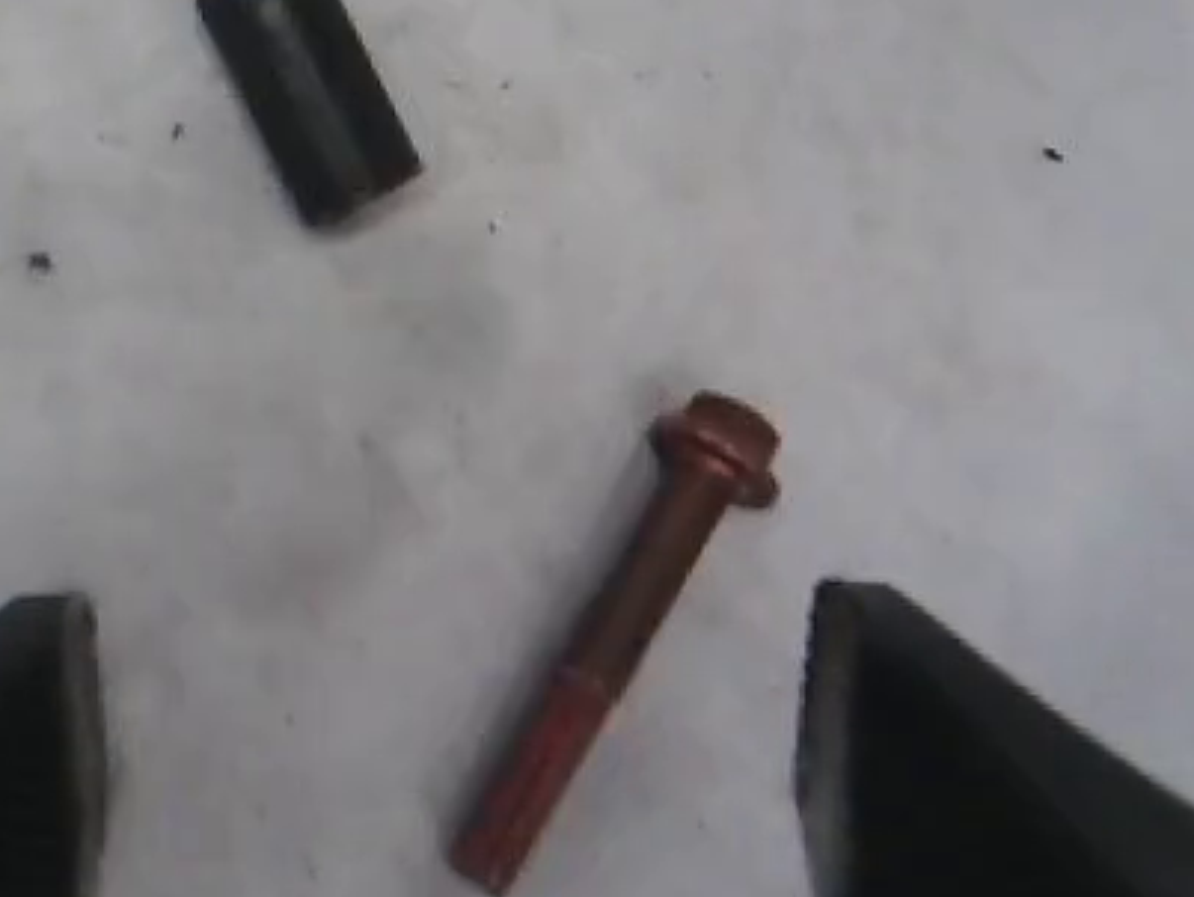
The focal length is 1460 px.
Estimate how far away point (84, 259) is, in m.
0.18
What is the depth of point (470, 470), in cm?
20.4
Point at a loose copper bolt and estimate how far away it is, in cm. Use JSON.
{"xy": [622, 637], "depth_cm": 20.1}
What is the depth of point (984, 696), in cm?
9.6
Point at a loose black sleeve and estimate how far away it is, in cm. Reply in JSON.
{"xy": [310, 84], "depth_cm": 18.9}
